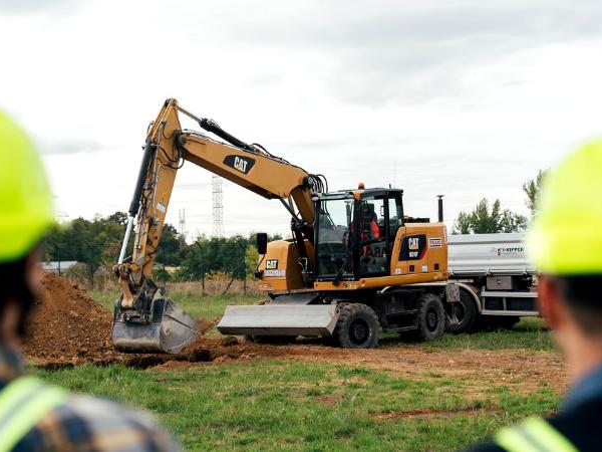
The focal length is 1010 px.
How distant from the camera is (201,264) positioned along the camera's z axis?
44.8 meters

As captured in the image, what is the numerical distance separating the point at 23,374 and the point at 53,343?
16.6 meters

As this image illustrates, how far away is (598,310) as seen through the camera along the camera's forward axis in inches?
62.8

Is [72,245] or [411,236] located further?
[411,236]

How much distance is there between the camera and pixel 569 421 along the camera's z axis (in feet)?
5.10

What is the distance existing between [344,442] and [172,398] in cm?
307

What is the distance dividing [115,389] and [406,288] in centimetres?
875

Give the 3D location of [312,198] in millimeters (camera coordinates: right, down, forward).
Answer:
(213, -512, 18846)

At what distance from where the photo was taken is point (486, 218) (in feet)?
189

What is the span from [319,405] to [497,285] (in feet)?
39.4

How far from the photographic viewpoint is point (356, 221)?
18.4 metres

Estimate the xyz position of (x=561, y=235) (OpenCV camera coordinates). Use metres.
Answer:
(0.41, 0.02, 1.63)

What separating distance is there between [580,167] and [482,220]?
56.9 metres

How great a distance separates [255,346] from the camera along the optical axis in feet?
57.2

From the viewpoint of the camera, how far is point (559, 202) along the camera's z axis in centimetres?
165

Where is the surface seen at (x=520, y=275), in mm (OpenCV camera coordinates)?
(4791, 1086, 22349)

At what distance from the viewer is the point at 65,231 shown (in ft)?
7.91

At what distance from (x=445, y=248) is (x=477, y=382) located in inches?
281

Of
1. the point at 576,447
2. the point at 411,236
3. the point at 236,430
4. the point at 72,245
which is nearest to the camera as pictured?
the point at 576,447

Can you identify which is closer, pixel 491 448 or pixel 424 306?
pixel 491 448

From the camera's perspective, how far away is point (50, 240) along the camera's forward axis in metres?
2.01

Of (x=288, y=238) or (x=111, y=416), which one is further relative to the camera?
(x=288, y=238)

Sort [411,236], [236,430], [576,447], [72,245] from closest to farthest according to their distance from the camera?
[576,447] < [72,245] < [236,430] < [411,236]
